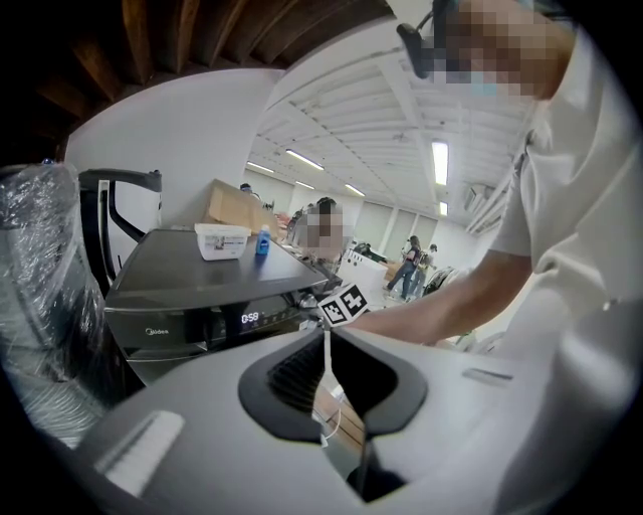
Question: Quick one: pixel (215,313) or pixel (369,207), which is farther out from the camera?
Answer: pixel (369,207)

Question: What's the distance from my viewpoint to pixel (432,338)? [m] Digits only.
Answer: 0.24

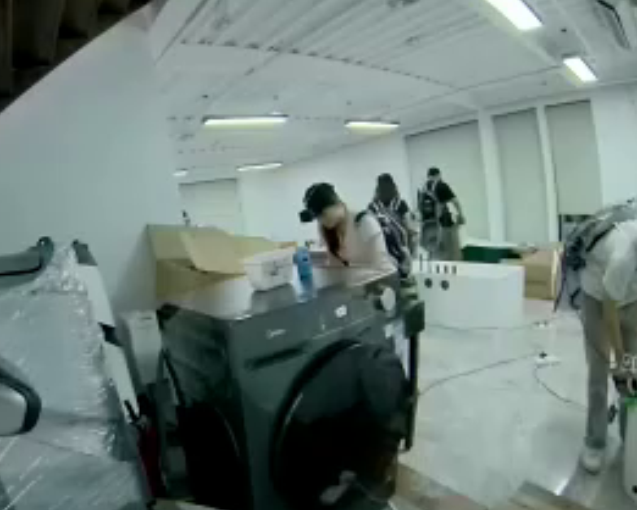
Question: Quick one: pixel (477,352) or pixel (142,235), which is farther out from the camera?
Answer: pixel (477,352)

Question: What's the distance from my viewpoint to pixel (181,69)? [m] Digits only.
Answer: 3.37

